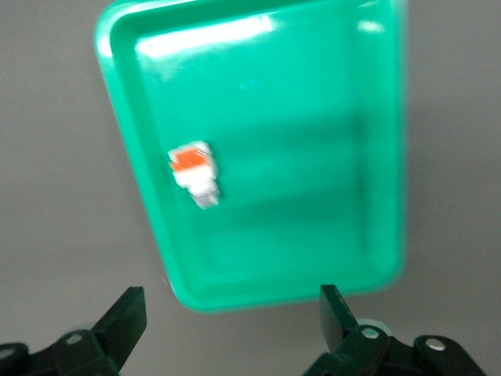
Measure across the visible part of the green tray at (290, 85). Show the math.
Actual size ≈ 26.7 cm
Edge pixels: (129, 155), (403, 155)
Size in pixels = 403 − 129 = 274 px
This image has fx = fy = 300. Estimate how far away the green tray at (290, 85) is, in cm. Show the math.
Depth = focal length × actual size / size in pixels = 300 × 26.7 / 274 = 29.2 cm
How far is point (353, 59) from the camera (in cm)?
29.1
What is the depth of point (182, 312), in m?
0.400
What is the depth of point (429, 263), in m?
0.373
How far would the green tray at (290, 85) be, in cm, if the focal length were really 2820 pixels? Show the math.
Depth = focal length × actual size / size in pixels = 2820 × 26.7 / 274 = 274.8 cm
